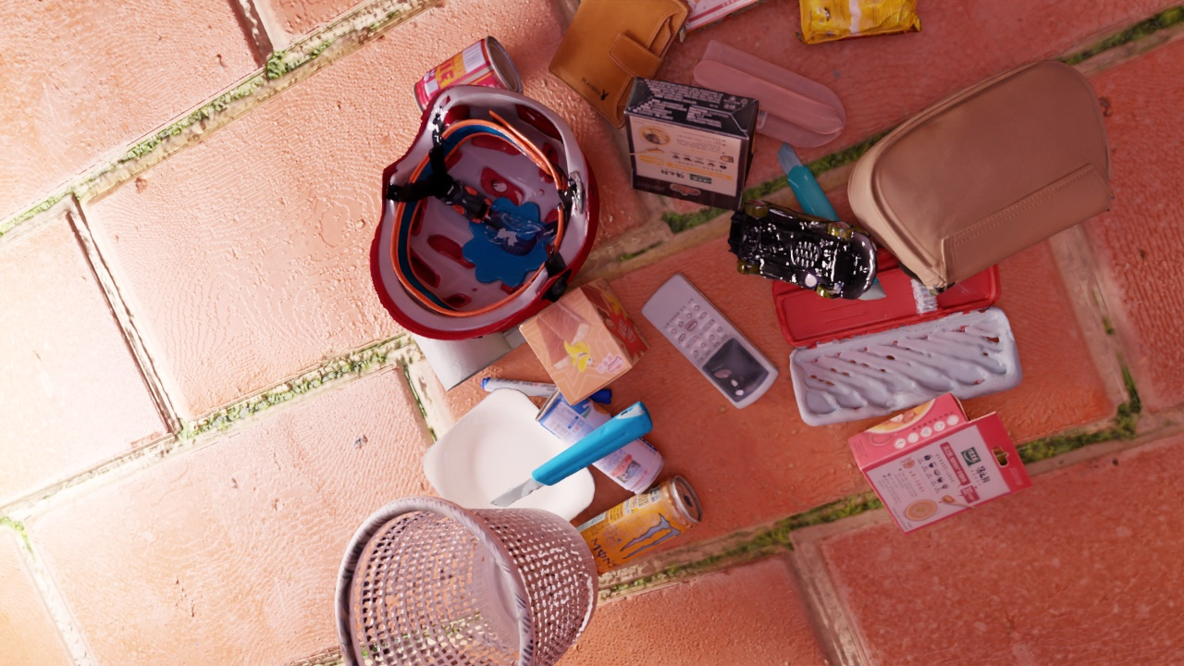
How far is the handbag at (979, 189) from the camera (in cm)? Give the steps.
Edges: (855, 217), (1099, 99)
Physical size across the line of sight ≈ 23.2 cm
Apparent size = √((1099 − 855)² + (217 − 99)²) = 271 px
Focal length ≈ 850 px
Distance from the camera = focal length × physical size ÷ apparent size = 850 × 23.2 ÷ 271 = 72.8 cm
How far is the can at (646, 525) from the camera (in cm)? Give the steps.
Edges: (591, 550), (697, 495)
Physical size across the line of sight ≈ 12.7 cm
Apparent size = √((697 − 591)² + (550 − 495)²) = 119 px
Distance from the camera = focal length × physical size ÷ apparent size = 850 × 12.7 ÷ 119 = 90.7 cm
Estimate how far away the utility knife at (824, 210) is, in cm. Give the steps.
Edges: (780, 148), (874, 300)
Physical size across the line of sight ≈ 16.6 cm
Apparent size = √((874 − 780)² + (300 − 148)²) = 179 px
Distance from the camera = focal length × physical size ÷ apparent size = 850 × 16.6 ÷ 179 = 78.8 cm
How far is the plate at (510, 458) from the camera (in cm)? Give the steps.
Edges: (475, 405), (572, 519)
Physical size across the line of sight ≈ 16.6 cm
Apparent size = √((572 − 475)² + (519 − 405)²) = 150 px
Distance from the camera = focal length × physical size ÷ apparent size = 850 × 16.6 ÷ 150 = 94.1 cm
